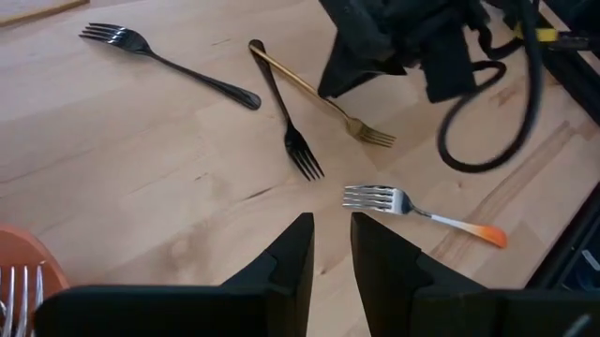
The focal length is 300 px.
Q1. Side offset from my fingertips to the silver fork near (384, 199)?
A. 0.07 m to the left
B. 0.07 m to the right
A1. B

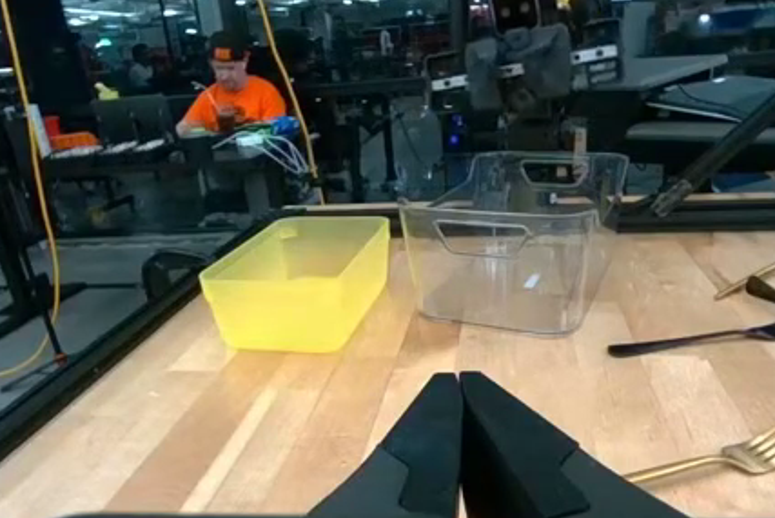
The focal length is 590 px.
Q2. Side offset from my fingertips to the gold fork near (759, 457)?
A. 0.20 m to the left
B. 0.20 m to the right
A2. B

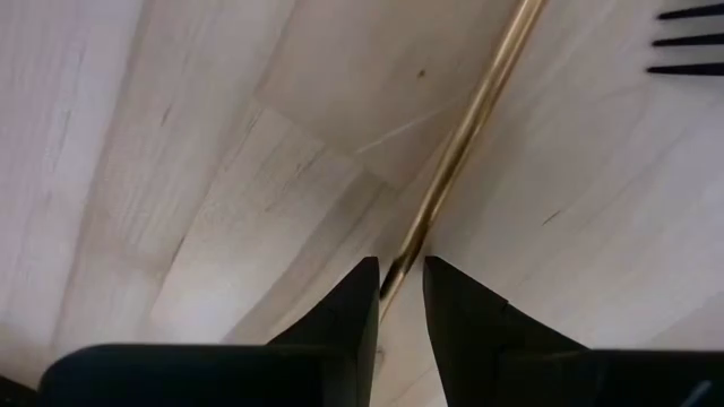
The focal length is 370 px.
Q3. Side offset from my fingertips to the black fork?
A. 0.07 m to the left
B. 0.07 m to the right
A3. B

